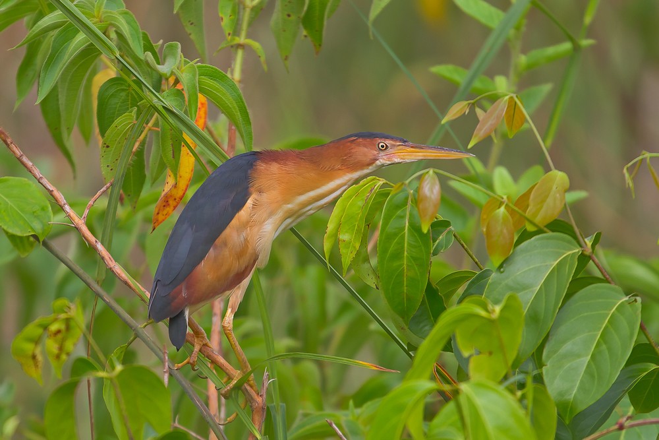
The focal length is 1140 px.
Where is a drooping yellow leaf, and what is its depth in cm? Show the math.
Pixel: (182, 173)
Opposite edges: (152, 229), (207, 101)
Size in the image = √((207 − 152)² + (229 − 101)²) = 139 px
True size ≈ 7.9 cm
Depth = focal length × true size / size in the image = 1140 × 7.9 / 139 = 64.8 cm
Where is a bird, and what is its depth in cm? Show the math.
Pixel: (256, 221)
Opposite edges: (148, 306), (375, 132)
Size in the image = √((375 − 148)² + (306 − 132)²) = 286 px
True size ≈ 17.0 cm
Depth = focal length × true size / size in the image = 1140 × 17.0 / 286 = 67.8 cm
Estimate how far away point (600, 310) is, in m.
0.527
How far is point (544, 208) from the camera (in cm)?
53.8
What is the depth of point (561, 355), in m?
0.519
